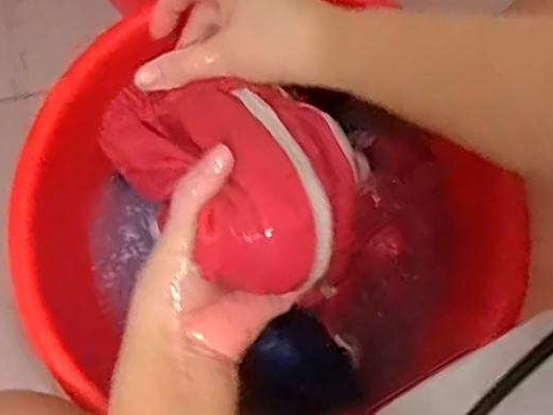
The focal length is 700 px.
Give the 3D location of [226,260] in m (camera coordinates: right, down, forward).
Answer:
(-0.025, 0.027, 0.354)

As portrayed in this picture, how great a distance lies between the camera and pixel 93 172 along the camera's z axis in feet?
1.64

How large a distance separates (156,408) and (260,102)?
6.87 inches

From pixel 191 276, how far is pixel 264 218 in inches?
2.08

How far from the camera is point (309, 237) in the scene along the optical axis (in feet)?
1.17

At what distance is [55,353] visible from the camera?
454 mm

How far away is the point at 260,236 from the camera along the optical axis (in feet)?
1.15

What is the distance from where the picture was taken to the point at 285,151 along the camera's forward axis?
1.206 feet

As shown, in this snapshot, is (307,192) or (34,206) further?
(34,206)

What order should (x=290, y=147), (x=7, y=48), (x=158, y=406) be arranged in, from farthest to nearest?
(x=7, y=48)
(x=290, y=147)
(x=158, y=406)

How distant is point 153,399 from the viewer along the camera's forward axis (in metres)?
0.34

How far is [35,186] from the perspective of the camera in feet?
1.56

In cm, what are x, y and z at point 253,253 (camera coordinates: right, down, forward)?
(-1.2, 2.3, 35.4)

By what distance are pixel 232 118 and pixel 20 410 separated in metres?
0.21

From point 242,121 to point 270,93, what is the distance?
36mm

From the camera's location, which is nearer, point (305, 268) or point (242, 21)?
point (305, 268)

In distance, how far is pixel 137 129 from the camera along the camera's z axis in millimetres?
400

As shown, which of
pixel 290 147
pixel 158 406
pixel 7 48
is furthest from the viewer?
pixel 7 48

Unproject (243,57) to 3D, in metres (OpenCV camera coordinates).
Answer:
(-0.019, -0.086, 0.402)

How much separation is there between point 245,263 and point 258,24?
13.9 centimetres

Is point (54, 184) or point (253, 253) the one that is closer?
point (253, 253)

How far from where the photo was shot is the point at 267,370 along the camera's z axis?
0.50 meters

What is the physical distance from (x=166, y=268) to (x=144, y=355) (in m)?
0.04
